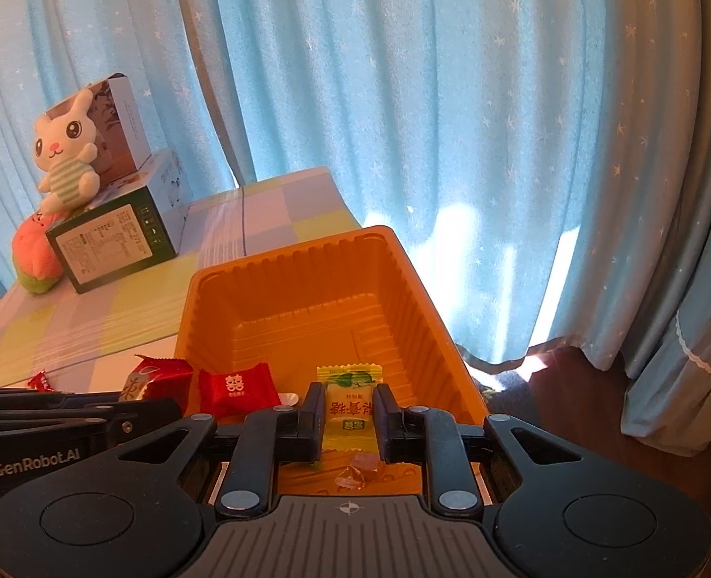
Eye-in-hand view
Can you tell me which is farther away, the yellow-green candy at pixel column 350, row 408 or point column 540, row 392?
point column 540, row 392

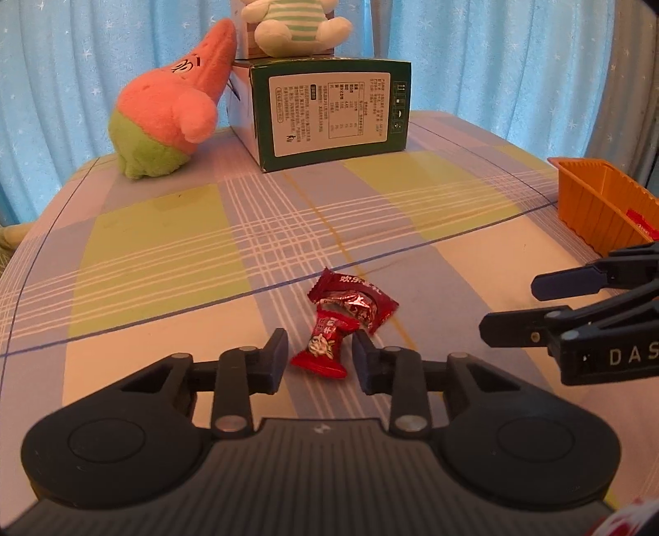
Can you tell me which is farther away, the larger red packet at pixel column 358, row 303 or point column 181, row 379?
larger red packet at pixel column 358, row 303

